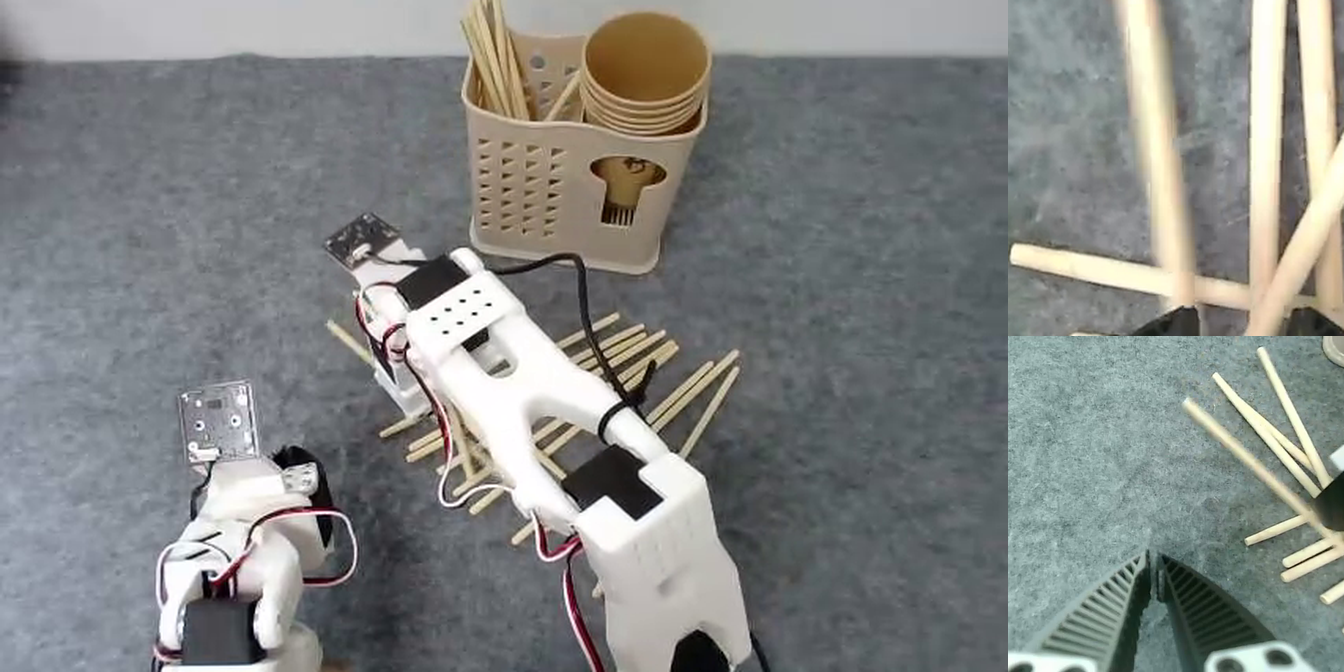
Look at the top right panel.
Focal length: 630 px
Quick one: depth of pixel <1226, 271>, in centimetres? It's 14.3 centimetres away.
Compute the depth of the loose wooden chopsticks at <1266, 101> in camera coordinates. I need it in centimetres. I'd say 12.8 centimetres.
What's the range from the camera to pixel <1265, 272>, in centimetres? It's roughly 13.9 centimetres from the lens.
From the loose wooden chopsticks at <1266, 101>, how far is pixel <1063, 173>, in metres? approx 0.046 metres
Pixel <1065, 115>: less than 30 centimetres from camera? Yep
